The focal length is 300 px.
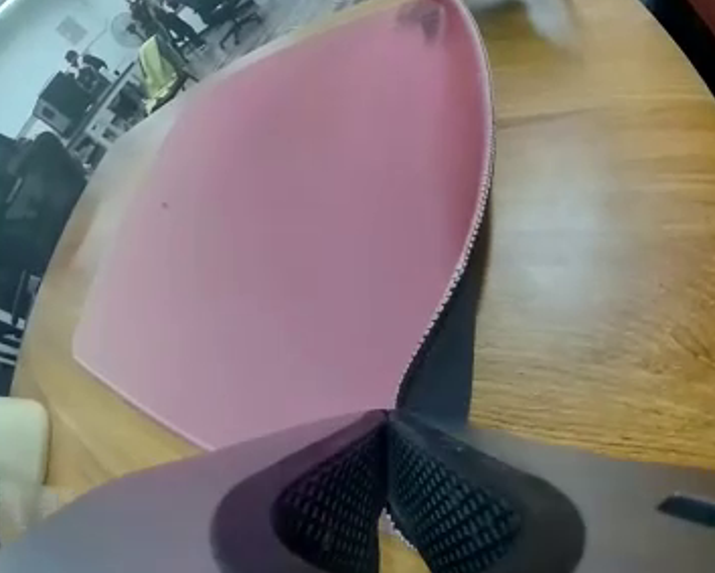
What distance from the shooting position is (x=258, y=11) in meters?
2.983

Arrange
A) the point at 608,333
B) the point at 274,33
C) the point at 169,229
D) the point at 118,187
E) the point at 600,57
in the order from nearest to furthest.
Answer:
the point at 608,333 < the point at 600,57 < the point at 169,229 < the point at 118,187 < the point at 274,33

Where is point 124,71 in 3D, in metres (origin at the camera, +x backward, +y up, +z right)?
(-1.884, 1.758, -2.025)

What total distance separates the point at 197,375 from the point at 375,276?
127 mm

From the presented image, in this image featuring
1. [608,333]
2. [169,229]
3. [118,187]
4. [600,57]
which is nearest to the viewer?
[608,333]

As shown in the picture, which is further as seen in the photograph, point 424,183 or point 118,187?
point 118,187

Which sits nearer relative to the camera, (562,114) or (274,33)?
(562,114)

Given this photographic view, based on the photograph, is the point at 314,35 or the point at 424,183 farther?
the point at 314,35

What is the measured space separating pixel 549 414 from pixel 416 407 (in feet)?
0.183

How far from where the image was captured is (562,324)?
103mm

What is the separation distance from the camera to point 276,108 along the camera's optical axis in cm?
25.0

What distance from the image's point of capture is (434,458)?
3.11 inches

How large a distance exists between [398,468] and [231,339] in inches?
4.68

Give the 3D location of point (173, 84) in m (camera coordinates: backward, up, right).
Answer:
(-1.903, 1.545, -1.478)

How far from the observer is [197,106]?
367 mm

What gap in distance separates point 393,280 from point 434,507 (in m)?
0.093

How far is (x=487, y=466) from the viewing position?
0.069m

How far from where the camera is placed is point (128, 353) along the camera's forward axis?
22.3cm

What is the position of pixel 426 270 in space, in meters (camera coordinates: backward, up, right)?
(-0.139, 0.007, 0.032)

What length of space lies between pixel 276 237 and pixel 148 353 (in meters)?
0.137

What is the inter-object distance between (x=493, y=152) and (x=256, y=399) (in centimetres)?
17.8

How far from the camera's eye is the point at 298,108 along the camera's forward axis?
231mm

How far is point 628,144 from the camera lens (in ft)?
0.350
